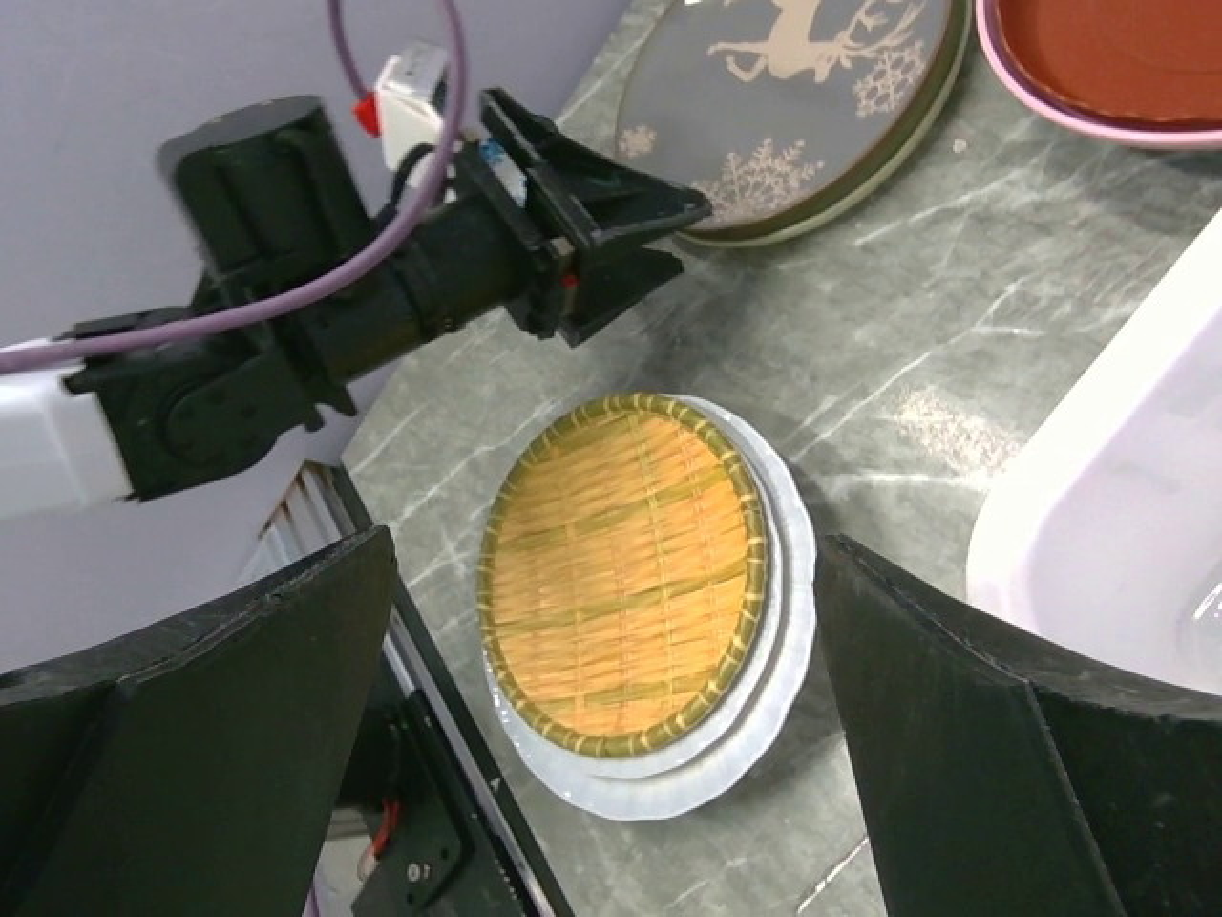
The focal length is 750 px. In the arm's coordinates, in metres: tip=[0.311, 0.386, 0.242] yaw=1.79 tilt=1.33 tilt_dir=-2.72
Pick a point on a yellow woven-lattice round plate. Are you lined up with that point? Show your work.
Yellow woven-lattice round plate: at (625, 539)
Spot straight below the gripper: (956, 658)
Error right in the picture ≈ -0.142 m
Error up in the picture ≈ 0.065 m
Picture right, in the arm's axes = (cos(yaw), sin(yaw)) = (cos(1.79), sin(1.79)) = (-0.217, 0.976)
Picture up, in the arm's axes = (-sin(yaw), cos(yaw)) = (-0.976, -0.217)
Move = error right × picture right + error up × picture up = -0.142 × (-0.217, 0.976) + 0.065 × (-0.976, -0.217) = (-0.033, -0.153) m
Goal = tip + move = (0.311, 0.386) + (-0.033, -0.153) = (0.278, 0.233) m
Length of the move = √((-0.033)² + (-0.153)²) = 0.157 m
Lined up (within 0.02 m)? 0.157 ≥ 0.02, so no
